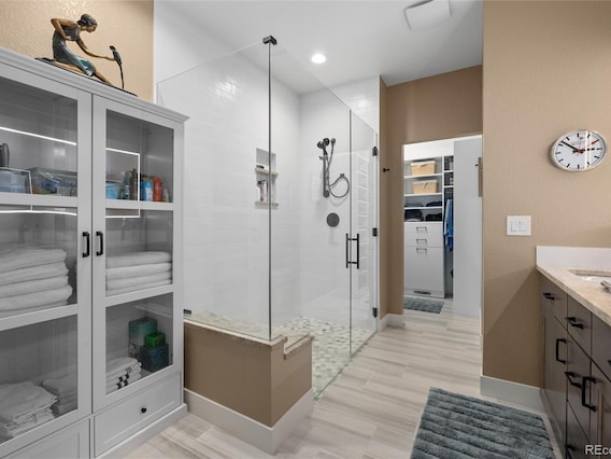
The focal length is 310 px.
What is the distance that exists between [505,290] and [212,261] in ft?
6.54

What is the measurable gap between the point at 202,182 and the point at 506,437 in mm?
2344

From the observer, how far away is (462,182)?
408 centimetres

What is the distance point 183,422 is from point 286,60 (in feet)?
7.62

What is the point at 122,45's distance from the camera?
6.29 feet

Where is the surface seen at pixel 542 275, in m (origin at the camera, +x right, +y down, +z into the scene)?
(1.48, 0.28, 1.88)

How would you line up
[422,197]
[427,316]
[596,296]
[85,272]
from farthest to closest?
[422,197]
[427,316]
[85,272]
[596,296]

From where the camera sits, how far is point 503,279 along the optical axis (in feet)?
6.77

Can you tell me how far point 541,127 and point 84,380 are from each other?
9.59 feet

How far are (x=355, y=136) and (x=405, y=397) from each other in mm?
2235

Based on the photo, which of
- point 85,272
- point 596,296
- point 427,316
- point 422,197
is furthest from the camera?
point 422,197

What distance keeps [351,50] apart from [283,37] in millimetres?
663

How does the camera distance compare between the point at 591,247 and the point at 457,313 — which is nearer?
the point at 591,247

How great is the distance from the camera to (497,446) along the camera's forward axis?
63.0 inches

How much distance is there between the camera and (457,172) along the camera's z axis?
4106mm

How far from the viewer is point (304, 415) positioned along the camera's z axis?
74.6 inches

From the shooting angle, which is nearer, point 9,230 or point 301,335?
point 9,230

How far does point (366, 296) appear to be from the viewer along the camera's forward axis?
10.5ft

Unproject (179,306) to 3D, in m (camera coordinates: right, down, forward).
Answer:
(-0.76, 0.46, 1.86)

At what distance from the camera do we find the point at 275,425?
1622 millimetres

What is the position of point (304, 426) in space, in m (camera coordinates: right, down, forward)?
(0.00, 1.16, 1.81)

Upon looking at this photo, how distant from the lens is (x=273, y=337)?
1669 mm

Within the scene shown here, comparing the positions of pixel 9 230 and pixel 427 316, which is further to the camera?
pixel 427 316
